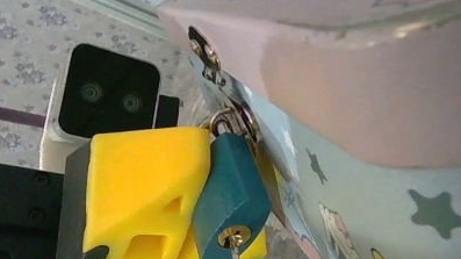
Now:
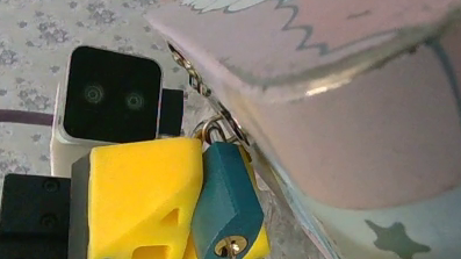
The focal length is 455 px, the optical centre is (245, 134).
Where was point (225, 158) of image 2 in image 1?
moved
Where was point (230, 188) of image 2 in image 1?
moved
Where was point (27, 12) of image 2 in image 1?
[6, 52]
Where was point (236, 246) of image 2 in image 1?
moved
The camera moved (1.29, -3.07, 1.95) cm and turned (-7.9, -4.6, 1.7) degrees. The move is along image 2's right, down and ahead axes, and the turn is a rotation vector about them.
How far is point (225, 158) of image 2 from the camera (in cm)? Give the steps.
Same point in image 1: it moved, so can't triangulate
Estimated depth ~ 11.4 cm
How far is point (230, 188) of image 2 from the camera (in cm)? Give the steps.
Same point in image 1: it moved, so can't triangulate
Estimated depth ~ 10.9 cm
